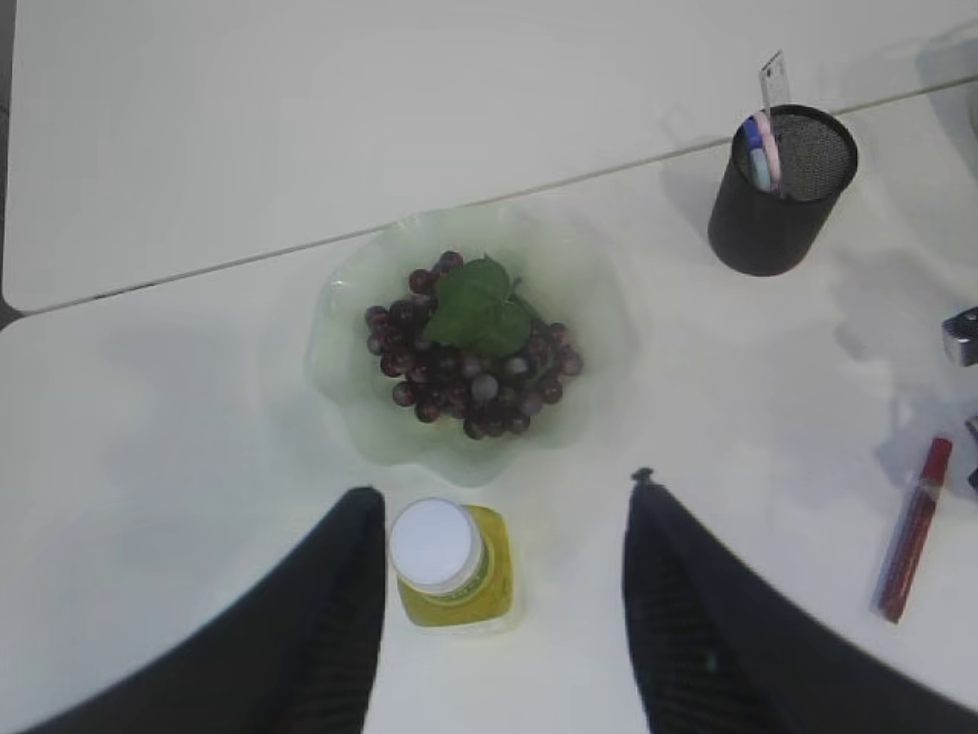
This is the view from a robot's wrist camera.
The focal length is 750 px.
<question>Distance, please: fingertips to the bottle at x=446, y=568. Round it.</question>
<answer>Approximately 9 inches.</answer>
